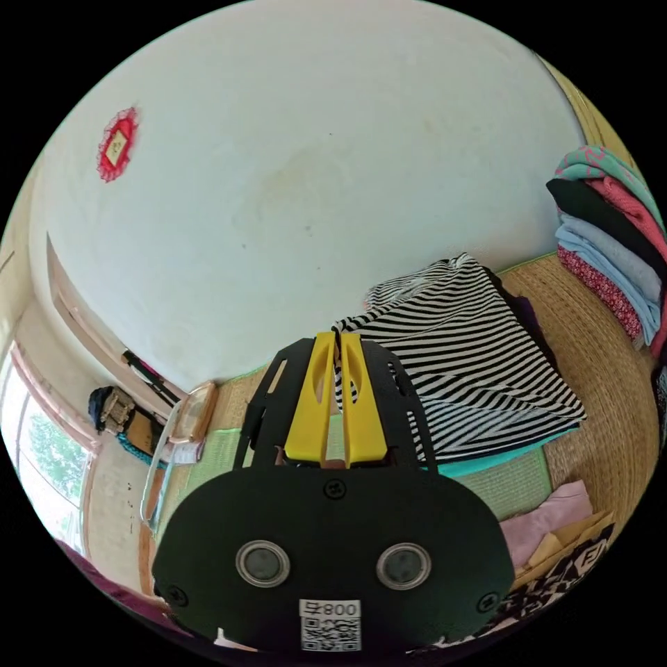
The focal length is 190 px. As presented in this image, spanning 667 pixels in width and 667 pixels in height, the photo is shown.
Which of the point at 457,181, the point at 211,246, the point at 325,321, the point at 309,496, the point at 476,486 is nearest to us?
the point at 309,496

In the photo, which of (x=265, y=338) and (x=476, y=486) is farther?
(x=265, y=338)

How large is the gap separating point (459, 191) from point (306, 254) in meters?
0.46

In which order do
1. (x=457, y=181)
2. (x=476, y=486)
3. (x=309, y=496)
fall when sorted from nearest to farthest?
(x=309, y=496) → (x=476, y=486) → (x=457, y=181)

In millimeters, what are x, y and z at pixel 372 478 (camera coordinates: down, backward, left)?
(40, -48, -10)

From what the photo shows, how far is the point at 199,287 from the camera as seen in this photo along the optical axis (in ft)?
1.95

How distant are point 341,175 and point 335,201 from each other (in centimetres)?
6.9

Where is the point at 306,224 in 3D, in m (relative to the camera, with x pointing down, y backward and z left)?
(-0.299, -0.454, 0.079)

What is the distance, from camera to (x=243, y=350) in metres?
0.81

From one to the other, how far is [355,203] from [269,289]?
0.37 meters

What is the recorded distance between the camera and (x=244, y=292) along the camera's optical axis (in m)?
0.60

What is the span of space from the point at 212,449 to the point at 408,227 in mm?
1106

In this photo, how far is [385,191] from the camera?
39.1 cm

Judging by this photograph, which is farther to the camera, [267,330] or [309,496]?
[267,330]

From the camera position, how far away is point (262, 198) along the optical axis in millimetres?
401

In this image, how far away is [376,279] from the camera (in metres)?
0.56

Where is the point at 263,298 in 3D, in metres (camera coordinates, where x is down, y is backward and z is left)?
(-0.137, -0.621, 0.245)

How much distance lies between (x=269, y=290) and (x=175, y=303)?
0.46 meters

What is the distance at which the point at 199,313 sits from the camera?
2.212 feet

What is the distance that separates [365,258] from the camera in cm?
52.0

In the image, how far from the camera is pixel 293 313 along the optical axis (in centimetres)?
66.0

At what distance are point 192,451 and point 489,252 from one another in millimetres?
1479

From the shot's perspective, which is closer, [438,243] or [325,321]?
[438,243]
